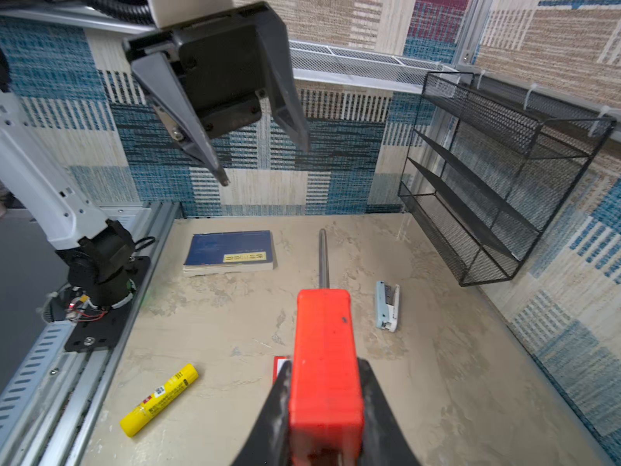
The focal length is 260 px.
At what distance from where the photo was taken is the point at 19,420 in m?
0.369

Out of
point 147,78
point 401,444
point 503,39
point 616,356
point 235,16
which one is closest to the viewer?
point 401,444

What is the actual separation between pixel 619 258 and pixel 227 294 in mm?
665

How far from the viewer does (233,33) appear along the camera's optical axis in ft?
0.563

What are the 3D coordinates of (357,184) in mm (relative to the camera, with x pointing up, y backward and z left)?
(145, -822, -151)

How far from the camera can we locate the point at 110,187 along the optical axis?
0.718 m

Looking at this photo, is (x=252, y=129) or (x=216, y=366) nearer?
(x=216, y=366)

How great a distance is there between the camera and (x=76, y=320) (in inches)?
18.59

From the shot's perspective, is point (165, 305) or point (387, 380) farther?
point (165, 305)

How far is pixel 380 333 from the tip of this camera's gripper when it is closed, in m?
0.442

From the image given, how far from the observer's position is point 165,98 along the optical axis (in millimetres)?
155

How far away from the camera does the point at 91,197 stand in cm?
72.9

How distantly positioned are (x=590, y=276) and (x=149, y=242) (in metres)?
0.809

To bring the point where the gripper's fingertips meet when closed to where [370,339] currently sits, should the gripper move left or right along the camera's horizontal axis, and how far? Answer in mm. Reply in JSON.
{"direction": "right", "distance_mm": 108}

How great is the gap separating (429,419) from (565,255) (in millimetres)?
363

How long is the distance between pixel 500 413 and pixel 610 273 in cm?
26.8

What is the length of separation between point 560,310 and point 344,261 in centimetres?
42.2

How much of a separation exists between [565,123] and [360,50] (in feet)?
1.430

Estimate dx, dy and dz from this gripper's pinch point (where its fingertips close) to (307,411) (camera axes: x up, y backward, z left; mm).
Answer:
(6, 26, 5)

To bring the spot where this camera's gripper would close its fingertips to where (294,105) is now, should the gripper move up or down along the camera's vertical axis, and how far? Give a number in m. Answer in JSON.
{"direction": "up", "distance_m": 0.124}

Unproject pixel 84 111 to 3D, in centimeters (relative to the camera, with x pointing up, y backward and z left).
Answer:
(25.5, -61.2, 50.1)

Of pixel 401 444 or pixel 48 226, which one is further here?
pixel 48 226

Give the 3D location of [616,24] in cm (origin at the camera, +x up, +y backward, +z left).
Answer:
(28.7, -35.6, -45.0)

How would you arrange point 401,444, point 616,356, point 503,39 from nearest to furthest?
1. point 401,444
2. point 616,356
3. point 503,39

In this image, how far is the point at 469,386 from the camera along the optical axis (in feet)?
1.419

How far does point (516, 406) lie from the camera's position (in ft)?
1.353

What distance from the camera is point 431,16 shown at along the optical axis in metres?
0.592
